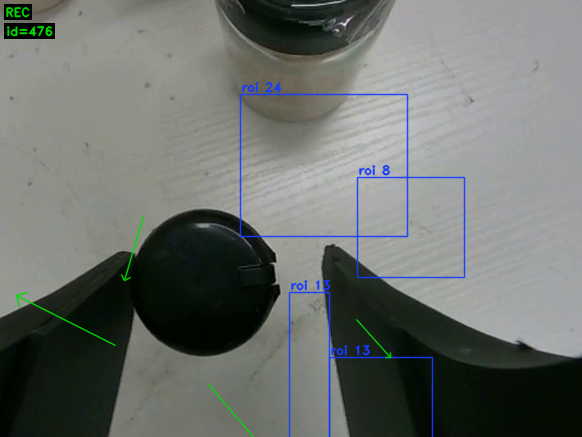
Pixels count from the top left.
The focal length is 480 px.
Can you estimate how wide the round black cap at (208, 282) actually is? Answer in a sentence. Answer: To grasp the round black cap at (208, 282), the gripper must open about 40 mm.
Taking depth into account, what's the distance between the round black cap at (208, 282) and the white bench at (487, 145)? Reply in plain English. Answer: Straight-line distance, the round black cap at (208, 282) to the white bench at (487, 145): 174 mm.
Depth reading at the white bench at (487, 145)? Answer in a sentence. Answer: The distance between the lens and the white bench at (487, 145) is 236 mm.
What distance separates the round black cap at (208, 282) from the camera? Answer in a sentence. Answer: The camera depth at the round black cap at (208, 282) is 131 mm.
